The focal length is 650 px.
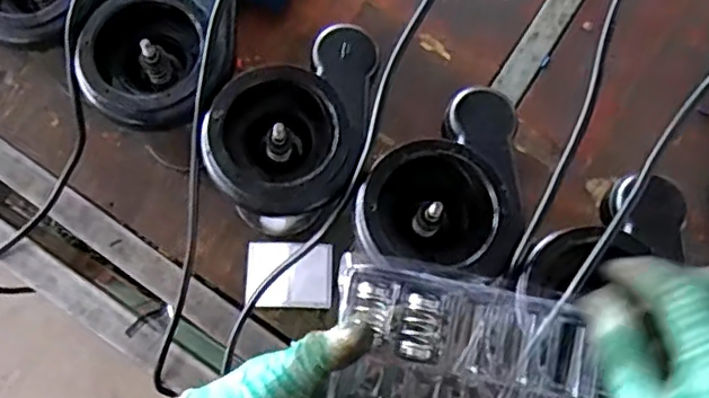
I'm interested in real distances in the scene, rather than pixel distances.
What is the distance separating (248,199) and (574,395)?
25.4 centimetres

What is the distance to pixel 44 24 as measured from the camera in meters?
0.509

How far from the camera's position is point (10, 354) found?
1335 mm

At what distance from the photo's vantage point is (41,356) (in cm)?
136.3

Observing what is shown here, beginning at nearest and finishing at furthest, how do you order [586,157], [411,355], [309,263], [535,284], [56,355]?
[411,355] < [535,284] < [309,263] < [586,157] < [56,355]

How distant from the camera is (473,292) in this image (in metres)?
0.412

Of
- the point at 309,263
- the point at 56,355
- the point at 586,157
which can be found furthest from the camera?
the point at 56,355

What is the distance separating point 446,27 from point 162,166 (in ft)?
1.140

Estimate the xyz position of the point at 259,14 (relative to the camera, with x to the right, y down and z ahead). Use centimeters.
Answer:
(-10.8, -21.0, 72.8)

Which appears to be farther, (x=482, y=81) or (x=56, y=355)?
(x=56, y=355)

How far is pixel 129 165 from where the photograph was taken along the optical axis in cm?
66.9

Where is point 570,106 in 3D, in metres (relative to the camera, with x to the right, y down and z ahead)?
(0.231, -0.100, 0.711)

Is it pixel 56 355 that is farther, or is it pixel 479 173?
pixel 56 355

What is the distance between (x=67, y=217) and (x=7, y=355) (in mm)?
868

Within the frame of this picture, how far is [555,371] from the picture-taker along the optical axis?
40.9 cm

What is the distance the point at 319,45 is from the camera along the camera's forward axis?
0.522m

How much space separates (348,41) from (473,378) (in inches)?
10.83

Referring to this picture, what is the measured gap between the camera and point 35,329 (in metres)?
1.343

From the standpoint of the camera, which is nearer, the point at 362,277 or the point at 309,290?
the point at 362,277

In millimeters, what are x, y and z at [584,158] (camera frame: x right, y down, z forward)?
(241, -43, 701)

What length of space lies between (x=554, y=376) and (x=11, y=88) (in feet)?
2.014

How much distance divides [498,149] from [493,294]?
0.139 m

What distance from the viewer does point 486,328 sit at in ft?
1.344
